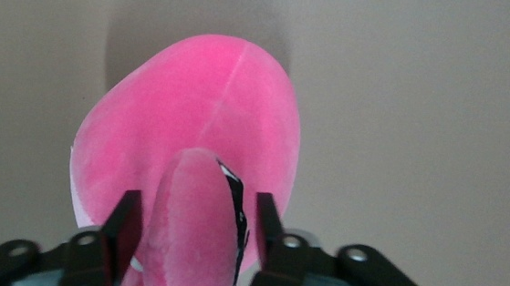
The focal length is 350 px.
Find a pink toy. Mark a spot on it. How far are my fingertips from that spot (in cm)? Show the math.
Where the fingertips would meet: pixel (198, 224), depth ≈ 16.4 cm
Pink toy: pixel (211, 98), depth ≈ 16.8 cm
Ahead = object depth - fingertip depth = 16.8 - 16.4 = 0.4 cm
Right of the fingertips ≈ 0.6 cm
Down from the fingertips ≈ -5.9 cm
Distance = √(ahead² + right² + down²) = √(0.4² + 0.6² + (-5.9)²) = 5.9 cm
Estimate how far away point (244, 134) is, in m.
0.165
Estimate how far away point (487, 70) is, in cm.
26.1
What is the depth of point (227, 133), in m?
0.161
